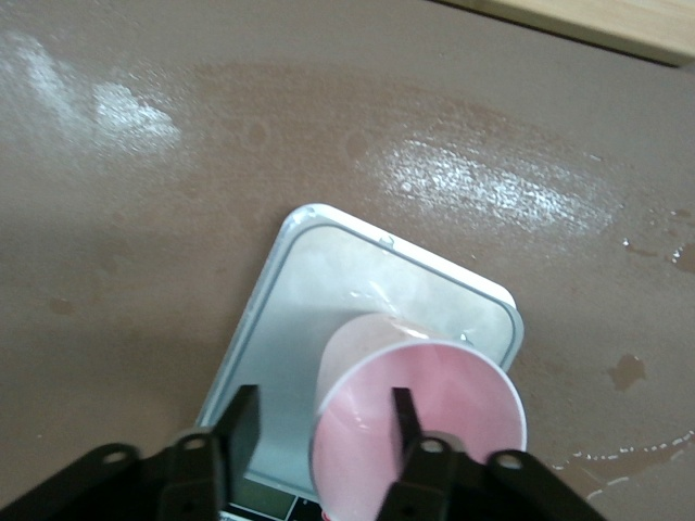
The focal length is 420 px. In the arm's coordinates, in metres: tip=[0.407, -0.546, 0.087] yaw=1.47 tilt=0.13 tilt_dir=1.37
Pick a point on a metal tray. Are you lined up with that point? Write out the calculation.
Metal tray: at (299, 326)
Spot straight below the gripper: (324, 421)
Gap right in the picture ≈ -0.009 m
Gap up in the picture ≈ 0.026 m
Picture right, in the arm's axes = (cos(yaw), sin(yaw)) = (cos(1.47), sin(1.47)) = (0.101, 0.995)
Picture up, in the arm's axes = (-sin(yaw), cos(yaw)) = (-0.995, 0.101)
Move = gap right * picture right + gap up * picture up = -0.009 * (0.101, 0.995) + 0.026 * (-0.995, 0.101) = (-0.027, -0.006) m
Target = tip + move = (0.407, -0.546) + (-0.027, -0.006) = (0.380, -0.552) m
Length of the move = sqrt((-0.027)^2 + (-0.006)^2) = 0.028 m
Lined up (within 0.02 m)? 0.028 >= 0.02, so no
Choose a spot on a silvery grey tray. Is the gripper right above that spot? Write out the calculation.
Silvery grey tray: at (326, 271)
Spot straight below the gripper: (324, 421)
Gap right in the picture ≈ 0.006 m
Gap up in the picture ≈ 0.054 m
Picture right, in the arm's axes = (cos(yaw), sin(yaw)) = (cos(1.47), sin(1.47)) = (0.101, 0.995)
Picture up, in the arm's axes = (-sin(yaw), cos(yaw)) = (-0.995, 0.101)
Move = gap right * picture right + gap up * picture up = 0.006 * (0.101, 0.995) + 0.054 * (-0.995, 0.101) = (-0.053, 0.011) m
Target = tip + move = (0.407, -0.546) + (-0.053, 0.011) = (0.354, -0.535) m
Length of the move = sqrt((-0.053)^2 + 0.011^2) = 0.054 m
Lined up (within 0.02 m)? 0.054 >= 0.02, so no
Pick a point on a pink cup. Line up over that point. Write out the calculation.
Pink cup: at (462, 393)
Spot straight below the gripper: (324, 421)
Gap right in the picture ≈ 0.064 m
Gap up in the picture ≈ -0.001 m
Picture right, in the arm's axes = (cos(yaw), sin(yaw)) = (cos(1.47), sin(1.47)) = (0.101, 0.995)
Picture up, in the arm's axes = (-sin(yaw), cos(yaw)) = (-0.995, 0.101)
Move = gap right * picture right + gap up * picture up = 0.064 * (0.101, 0.995) + (-0.001) * (-0.995, 0.101) = (0.007, 0.064) m
Target = tip + move = (0.407, -0.546) + (0.007, 0.064) = (0.414, -0.482) m
Length of the move = sqrt(0.007^2 + 0.064^2) = 0.064 m
Already lined up (within 0.02 m)? 0.064 >= 0.02, so no
